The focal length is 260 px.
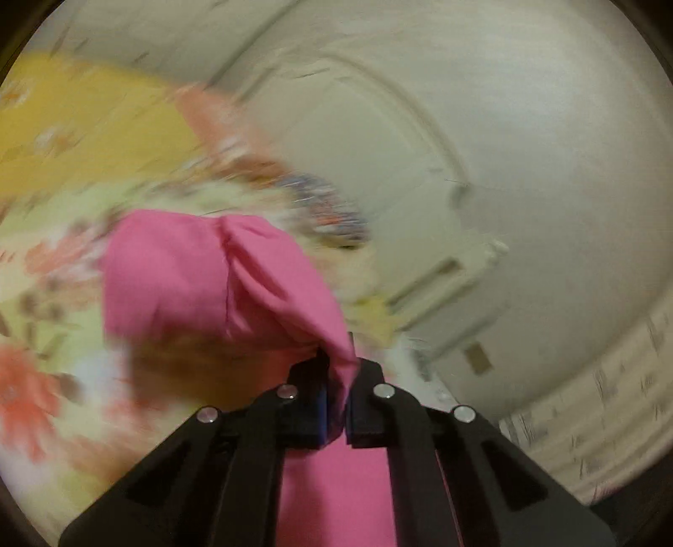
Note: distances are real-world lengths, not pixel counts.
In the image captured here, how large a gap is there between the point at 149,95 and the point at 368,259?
1146 mm

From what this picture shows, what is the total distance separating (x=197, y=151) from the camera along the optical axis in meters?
0.696

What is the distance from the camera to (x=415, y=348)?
3.507 feet

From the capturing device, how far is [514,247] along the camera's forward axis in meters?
0.897

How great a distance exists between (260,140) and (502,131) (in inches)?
43.26

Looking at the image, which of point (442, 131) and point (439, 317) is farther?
point (439, 317)

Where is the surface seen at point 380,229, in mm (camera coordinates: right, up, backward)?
(188, 199, -1060)

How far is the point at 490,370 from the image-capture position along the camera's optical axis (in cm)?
101.3

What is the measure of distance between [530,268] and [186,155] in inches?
52.94

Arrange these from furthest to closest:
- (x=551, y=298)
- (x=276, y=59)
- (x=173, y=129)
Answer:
(x=276, y=59) > (x=551, y=298) > (x=173, y=129)

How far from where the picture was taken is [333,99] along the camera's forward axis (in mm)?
1021

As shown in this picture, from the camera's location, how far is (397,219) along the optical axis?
40.35 inches

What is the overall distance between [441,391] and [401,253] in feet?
2.030

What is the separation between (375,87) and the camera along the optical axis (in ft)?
3.066

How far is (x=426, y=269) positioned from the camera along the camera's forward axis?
3.313 ft

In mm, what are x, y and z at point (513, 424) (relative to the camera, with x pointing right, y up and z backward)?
(725, -599, -748)

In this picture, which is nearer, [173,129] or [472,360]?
[173,129]
